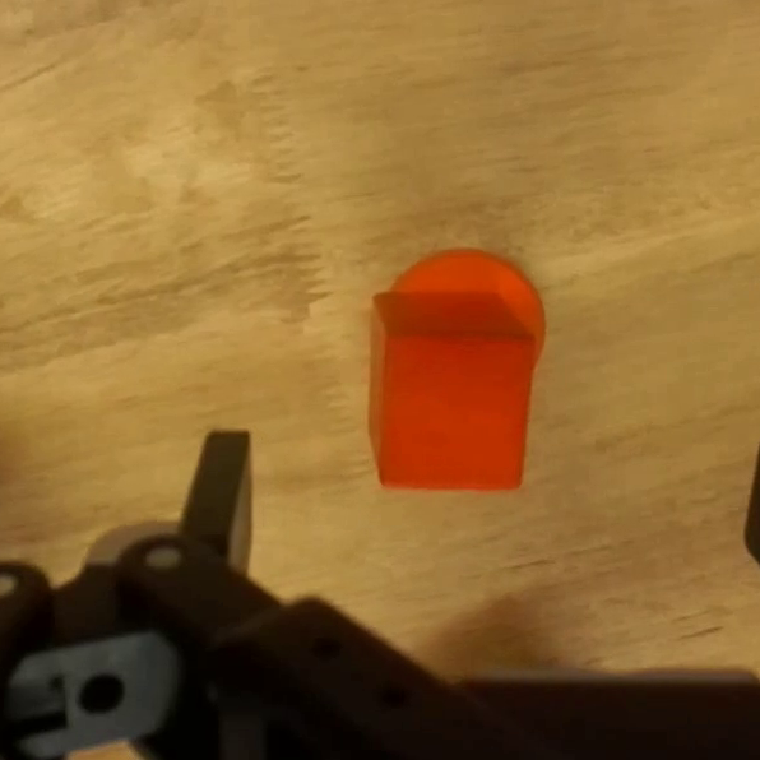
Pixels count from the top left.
Tell me if the red block at 454,416 would slide into a 2 inches opening without touching the sides.
Answer:
Yes
Give an estimate of the distance between the red block at 454,416 and the orange disc at 467,274.
Answer:
1.6 inches
Length of the red block at 454,416 (longest side)?
Answer:
1.7 inches
Figure out whether the orange disc at 467,274 or the red block at 454,416 is nearer the camera.
Answer:
The red block
